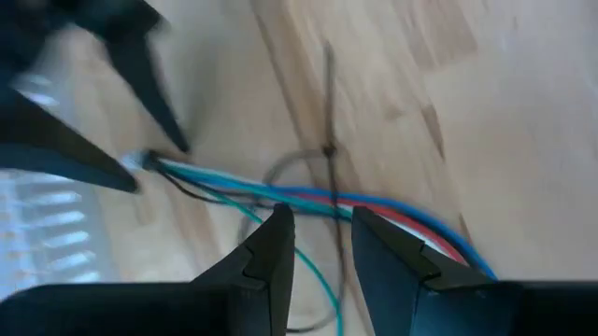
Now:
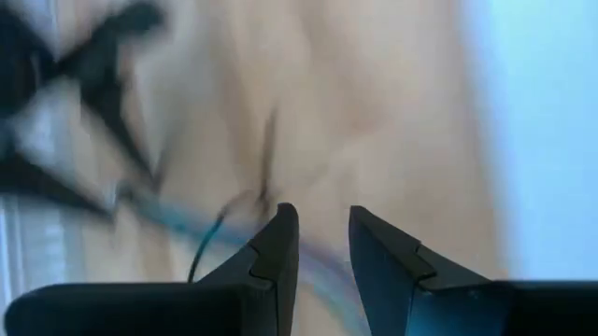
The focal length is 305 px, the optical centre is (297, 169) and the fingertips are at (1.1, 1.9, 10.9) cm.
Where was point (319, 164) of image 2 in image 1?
[393, 105]
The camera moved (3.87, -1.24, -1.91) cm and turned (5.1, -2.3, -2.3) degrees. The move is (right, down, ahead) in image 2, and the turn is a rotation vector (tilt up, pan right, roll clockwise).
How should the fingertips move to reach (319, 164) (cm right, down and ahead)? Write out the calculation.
In image 1: (393, 105)
Lens distortion: small
Corrected for the turn = (393, 105) rotated by (-5.1, 2.3, 2.3) degrees = (407, 136)
Disparity in x = 407 - 319 = 88 px
Pixels from centre = 407 - 297 = 110 px
Depth = (focal length * move right - pixels from centre * move ahead) / disparity = (305 * 3.87 - 110 * (-1.91)) / 88 = (1180.35 - (-210.1)) / 88 = 1390.45 / 88 = 15.8 cm
Right of the camera = (x - centre x) * depth / focal length = (319 - 297) * 15.8 / 305 = 1.1 cm
Down from the camera = (y - centre y) * depth / focal length = (164 - 169) * 15.8 / 305 = -0.3 cm
From the fingertips = (right, down, depth) - fingertips = (1.1, -0.3, 15.8) - (1.1, 1.9, 10.9) = (0.0, -2.2, 4.9) cm
Between the fingers? no
